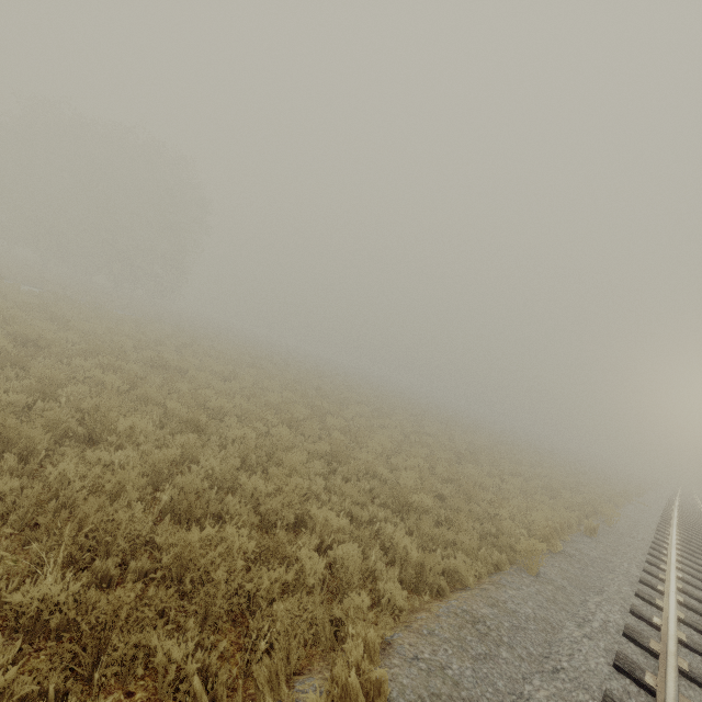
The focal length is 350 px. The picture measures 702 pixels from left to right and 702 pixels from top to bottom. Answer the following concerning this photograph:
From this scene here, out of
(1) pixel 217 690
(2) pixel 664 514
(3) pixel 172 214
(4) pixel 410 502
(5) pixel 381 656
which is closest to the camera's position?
(1) pixel 217 690

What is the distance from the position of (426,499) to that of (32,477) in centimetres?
700

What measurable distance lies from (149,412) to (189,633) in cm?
561

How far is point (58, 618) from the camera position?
291cm

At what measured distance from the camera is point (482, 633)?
163 inches

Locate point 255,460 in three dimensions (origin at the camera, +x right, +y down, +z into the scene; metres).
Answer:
(-1.98, 2.26, 7.26)

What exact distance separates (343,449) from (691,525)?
19639 mm

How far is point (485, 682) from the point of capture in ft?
11.2

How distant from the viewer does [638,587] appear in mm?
6938

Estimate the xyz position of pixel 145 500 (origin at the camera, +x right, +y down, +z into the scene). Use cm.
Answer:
(-286, 208, 488)

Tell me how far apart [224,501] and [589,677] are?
5.00 metres

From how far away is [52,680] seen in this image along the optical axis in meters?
2.50

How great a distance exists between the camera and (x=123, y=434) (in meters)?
6.05

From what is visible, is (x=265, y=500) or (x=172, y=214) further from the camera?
(x=172, y=214)

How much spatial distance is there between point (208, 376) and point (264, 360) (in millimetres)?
12507

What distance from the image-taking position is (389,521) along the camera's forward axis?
699 cm

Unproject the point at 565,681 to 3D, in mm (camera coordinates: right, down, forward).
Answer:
(2234, 3445, 3656)

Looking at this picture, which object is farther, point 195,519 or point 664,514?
point 664,514

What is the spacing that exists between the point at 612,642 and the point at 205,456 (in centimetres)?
677

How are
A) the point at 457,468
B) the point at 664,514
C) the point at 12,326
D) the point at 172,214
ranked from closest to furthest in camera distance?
the point at 12,326
the point at 457,468
the point at 664,514
the point at 172,214

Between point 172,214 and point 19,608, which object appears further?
point 172,214
